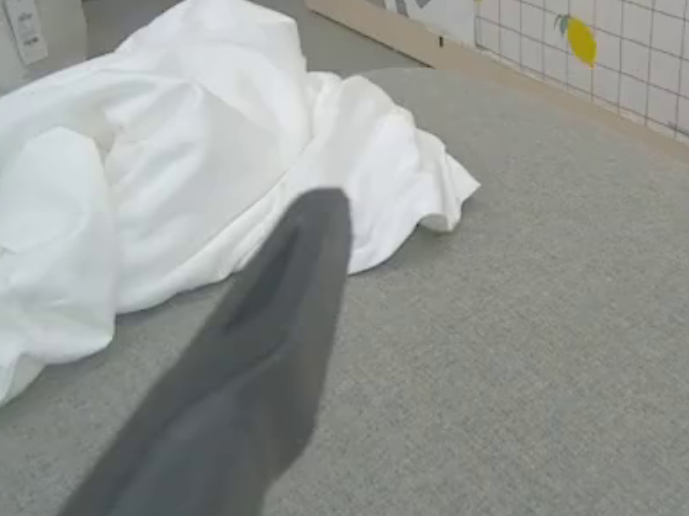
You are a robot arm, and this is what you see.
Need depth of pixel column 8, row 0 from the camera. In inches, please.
55.0 inches
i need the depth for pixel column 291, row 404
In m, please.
0.095 meters
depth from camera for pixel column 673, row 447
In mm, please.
305 millimeters
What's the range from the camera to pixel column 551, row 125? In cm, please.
53.6 centimeters
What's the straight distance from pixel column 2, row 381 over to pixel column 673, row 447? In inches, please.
9.8 inches
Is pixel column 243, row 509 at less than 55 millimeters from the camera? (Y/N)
N
